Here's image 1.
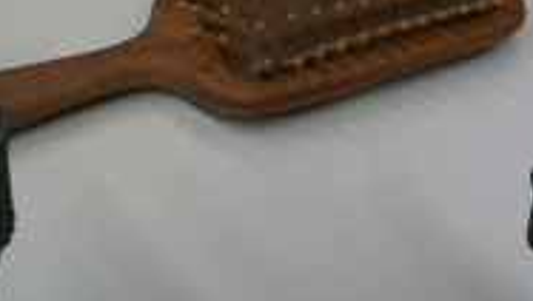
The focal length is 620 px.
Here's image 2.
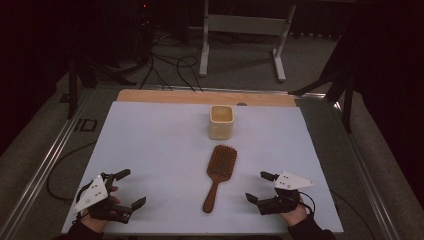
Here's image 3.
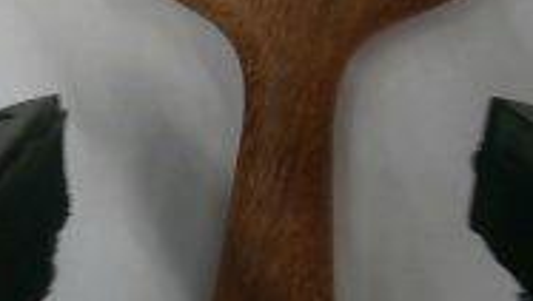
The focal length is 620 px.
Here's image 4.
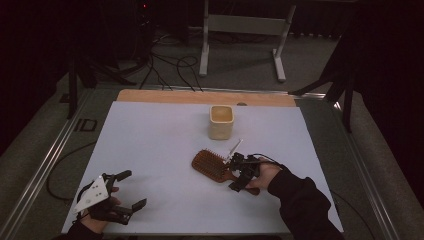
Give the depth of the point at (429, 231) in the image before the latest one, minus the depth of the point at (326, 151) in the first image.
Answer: -0.068 m
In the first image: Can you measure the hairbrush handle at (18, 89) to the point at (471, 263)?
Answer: 0.147 m
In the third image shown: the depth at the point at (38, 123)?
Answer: 0.085 m
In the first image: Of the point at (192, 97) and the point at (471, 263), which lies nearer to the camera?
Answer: The point at (471, 263)
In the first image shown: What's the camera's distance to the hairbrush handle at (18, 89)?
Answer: 0.195 m
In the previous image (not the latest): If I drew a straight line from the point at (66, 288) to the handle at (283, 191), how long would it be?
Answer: 0.051 m
